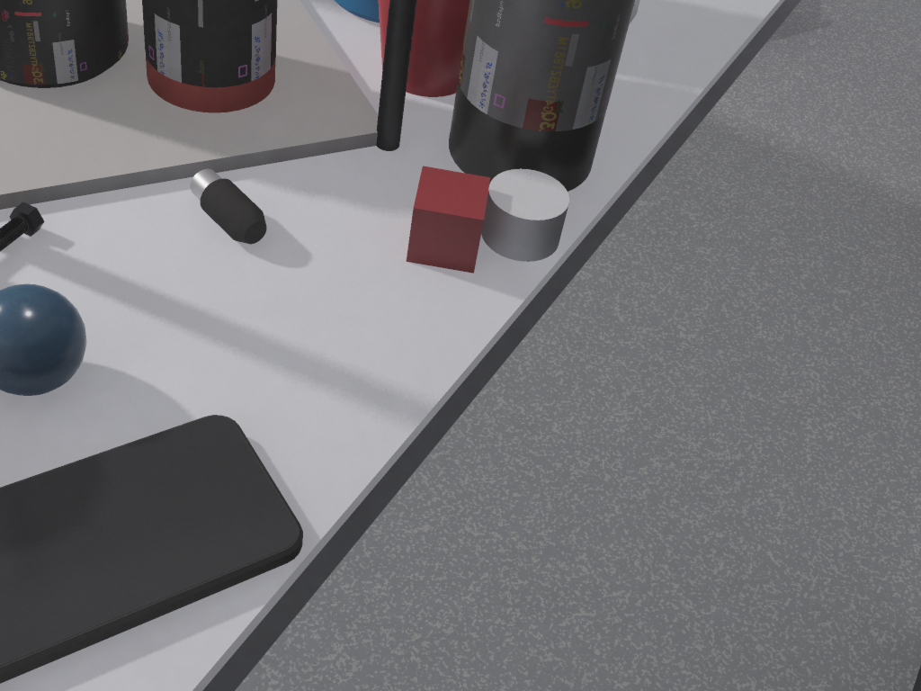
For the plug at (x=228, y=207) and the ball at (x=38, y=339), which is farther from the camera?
the plug

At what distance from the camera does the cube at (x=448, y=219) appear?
~53.1 cm

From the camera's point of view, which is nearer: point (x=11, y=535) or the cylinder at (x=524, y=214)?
point (x=11, y=535)

